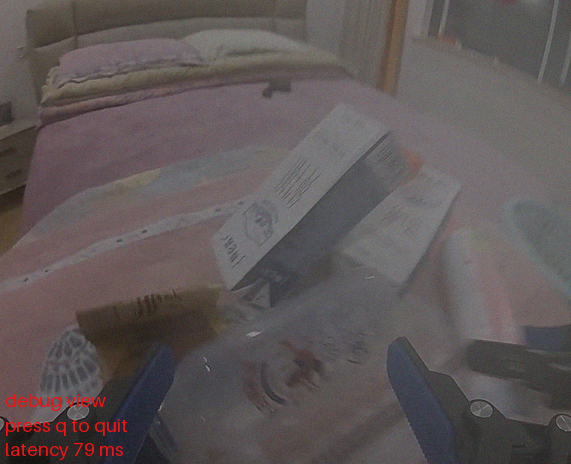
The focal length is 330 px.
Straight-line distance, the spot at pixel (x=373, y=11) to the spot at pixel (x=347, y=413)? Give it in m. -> The 3D distance between the spot at pixel (x=373, y=11) and the spot at pixel (x=347, y=413) comes to 2.68m.
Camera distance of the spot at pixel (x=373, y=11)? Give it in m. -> From the viewpoint of this photo, the spot at pixel (x=373, y=11) is 2.02m away.
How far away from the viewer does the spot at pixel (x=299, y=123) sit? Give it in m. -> From the look of it, the spot at pixel (x=299, y=123) is 1.06m from the camera.
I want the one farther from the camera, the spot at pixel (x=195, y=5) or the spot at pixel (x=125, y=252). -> Between the spot at pixel (x=195, y=5) and the spot at pixel (x=125, y=252), the one lying at greater depth is the spot at pixel (x=195, y=5).
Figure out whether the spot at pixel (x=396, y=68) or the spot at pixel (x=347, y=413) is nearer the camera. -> Looking at the spot at pixel (x=347, y=413) and the spot at pixel (x=396, y=68), what sits nearer the lens is the spot at pixel (x=347, y=413).
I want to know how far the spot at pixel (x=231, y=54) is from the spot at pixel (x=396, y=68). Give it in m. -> distance from the spot at pixel (x=231, y=54) to the spot at pixel (x=396, y=68) is roughly 1.35m
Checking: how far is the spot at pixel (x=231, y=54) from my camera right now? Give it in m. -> In this image, the depth of the spot at pixel (x=231, y=54) is roughly 1.48m.
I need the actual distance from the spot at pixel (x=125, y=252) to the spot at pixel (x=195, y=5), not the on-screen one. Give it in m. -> Measured in 3D, the distance from the spot at pixel (x=125, y=252) to the spot at pixel (x=195, y=5) is 2.06m.
